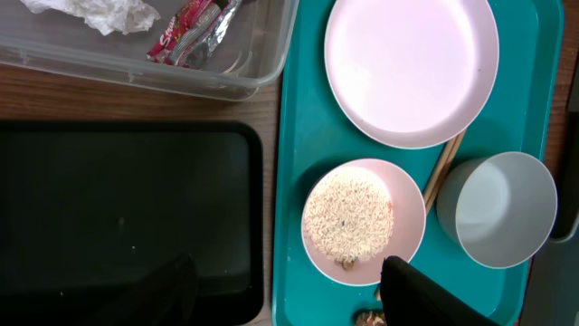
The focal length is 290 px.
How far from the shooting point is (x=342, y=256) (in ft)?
0.978

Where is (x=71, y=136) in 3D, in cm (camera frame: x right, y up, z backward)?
(-19.8, 2.5, -26.2)

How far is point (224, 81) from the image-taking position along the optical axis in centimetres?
18.8

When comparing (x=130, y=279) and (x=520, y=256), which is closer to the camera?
(x=130, y=279)

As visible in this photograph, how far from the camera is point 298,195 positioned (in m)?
0.304

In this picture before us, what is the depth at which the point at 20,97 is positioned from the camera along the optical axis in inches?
9.93

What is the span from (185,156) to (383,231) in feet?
0.701

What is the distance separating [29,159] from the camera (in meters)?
0.258

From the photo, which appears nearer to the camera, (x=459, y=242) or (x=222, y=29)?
(x=222, y=29)

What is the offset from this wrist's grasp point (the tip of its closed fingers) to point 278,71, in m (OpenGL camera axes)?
(-0.007, 0.092, -0.091)

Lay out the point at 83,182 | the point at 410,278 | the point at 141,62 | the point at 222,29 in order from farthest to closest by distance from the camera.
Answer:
the point at 83,182, the point at 222,29, the point at 141,62, the point at 410,278

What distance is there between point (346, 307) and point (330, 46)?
0.912 ft

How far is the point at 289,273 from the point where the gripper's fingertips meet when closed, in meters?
0.231

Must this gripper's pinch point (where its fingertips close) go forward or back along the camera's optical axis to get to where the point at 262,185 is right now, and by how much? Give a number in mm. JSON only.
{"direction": "forward", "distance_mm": 188}

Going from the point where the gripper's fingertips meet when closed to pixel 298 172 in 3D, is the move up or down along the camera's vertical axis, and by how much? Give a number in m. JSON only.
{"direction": "up", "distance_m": 0.025}

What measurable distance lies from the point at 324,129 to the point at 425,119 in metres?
0.113

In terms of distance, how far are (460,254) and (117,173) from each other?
1.258 feet

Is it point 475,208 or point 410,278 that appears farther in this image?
point 475,208

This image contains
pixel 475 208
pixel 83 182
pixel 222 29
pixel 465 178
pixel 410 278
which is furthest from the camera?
pixel 475 208

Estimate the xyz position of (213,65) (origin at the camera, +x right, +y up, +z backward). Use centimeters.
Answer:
(-7.3, 9.2, -27.4)

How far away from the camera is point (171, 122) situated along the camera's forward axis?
273 mm

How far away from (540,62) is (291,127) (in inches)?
11.78

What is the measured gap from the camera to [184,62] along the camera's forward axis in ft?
0.767

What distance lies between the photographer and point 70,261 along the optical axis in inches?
10.73

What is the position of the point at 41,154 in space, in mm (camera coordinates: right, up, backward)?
(-223, 9, -259)

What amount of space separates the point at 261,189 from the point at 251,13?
0.168m

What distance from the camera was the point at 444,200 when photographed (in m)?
0.314
